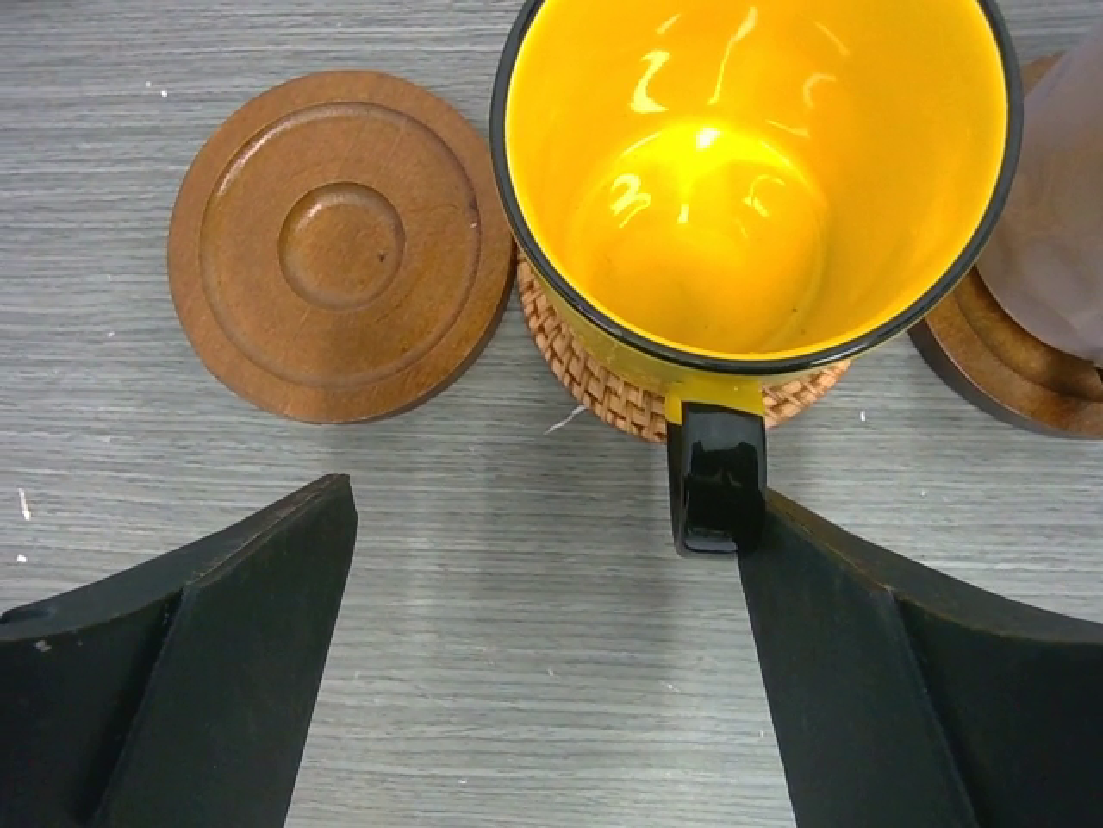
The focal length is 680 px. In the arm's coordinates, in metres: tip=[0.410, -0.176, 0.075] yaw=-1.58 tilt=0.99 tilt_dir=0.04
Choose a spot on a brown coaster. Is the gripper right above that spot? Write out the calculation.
Brown coaster: at (342, 242)
Spot straight below the gripper: (556, 492)
Gap right in the picture ≈ -0.068 m
Gap up in the picture ≈ 0.077 m
Picture right, in the arm's axes = (cos(yaw), sin(yaw)) = (cos(-1.58), sin(-1.58)) = (-0.009, -1.000)
Picture up, in the arm's axes = (-sin(yaw), cos(yaw)) = (1.000, -0.009)
Move = gap right × picture right + gap up × picture up = -0.068 × (-0.009, -1.000) + 0.077 × (1.000, -0.009) = (0.078, 0.067) m
New position = tip + move = (0.410, -0.176) + (0.078, 0.067) = (0.488, -0.109) m
Length of the move = √(0.078² + 0.067²) = 0.103 m
Lined up (within 0.02 m)? 0.103 ≥ 0.02, so no
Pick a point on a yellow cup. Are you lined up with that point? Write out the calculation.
Yellow cup: at (748, 185)
Spot straight below the gripper: (556, 492)
Gap right in the picture ≈ 0.052 m
Gap up in the picture ≈ 0.082 m
Picture right, in the arm's axes = (cos(yaw), sin(yaw)) = (cos(-1.58), sin(-1.58)) = (-0.009, -1.000)
Picture up, in the arm's axes = (-sin(yaw), cos(yaw)) = (1.000, -0.009)
Move = gap right × picture right + gap up × picture up = 0.052 × (-0.009, -1.000) + 0.082 × (1.000, -0.009) = (0.082, -0.053) m
New position = tip + move = (0.410, -0.176) + (0.082, -0.053) = (0.492, -0.229) m
Length of the move = √(0.082² + (-0.053)²) = 0.098 m
Lined up (within 0.02 m)? 0.098 ≥ 0.02, so no
